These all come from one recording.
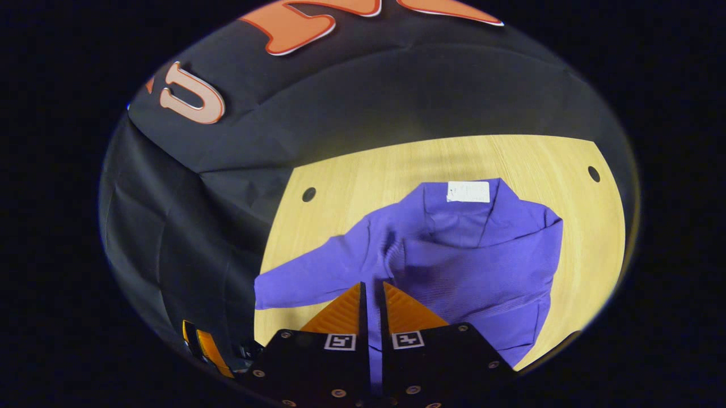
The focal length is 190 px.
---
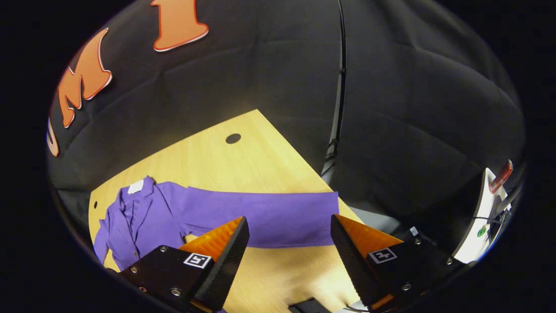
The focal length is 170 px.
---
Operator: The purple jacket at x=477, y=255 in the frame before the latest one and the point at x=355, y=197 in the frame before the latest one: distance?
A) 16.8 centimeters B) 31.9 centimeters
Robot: B) 31.9 centimeters
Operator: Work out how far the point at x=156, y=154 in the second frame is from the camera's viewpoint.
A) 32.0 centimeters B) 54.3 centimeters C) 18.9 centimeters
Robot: B) 54.3 centimeters
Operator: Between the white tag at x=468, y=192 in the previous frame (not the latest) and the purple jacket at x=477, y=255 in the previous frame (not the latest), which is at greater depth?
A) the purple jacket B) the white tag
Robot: B) the white tag
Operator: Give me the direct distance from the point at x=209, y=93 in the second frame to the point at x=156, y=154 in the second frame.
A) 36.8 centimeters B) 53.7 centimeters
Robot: A) 36.8 centimeters
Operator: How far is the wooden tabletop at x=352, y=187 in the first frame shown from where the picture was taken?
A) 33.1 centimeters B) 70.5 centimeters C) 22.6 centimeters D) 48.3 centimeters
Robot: D) 48.3 centimeters
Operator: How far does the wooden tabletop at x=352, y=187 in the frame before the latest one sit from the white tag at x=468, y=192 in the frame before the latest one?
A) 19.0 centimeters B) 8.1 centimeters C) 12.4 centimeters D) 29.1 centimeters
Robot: D) 29.1 centimeters
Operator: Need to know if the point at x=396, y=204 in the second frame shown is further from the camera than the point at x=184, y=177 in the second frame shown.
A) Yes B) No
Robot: A) Yes
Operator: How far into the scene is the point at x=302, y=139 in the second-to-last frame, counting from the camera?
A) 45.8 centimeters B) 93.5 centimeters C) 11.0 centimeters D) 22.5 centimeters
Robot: A) 45.8 centimeters
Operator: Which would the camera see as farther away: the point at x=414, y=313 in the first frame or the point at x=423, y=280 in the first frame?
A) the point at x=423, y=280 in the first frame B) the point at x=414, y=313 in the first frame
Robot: A) the point at x=423, y=280 in the first frame
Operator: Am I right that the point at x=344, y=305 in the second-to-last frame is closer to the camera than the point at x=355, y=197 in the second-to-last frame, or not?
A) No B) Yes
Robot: B) Yes
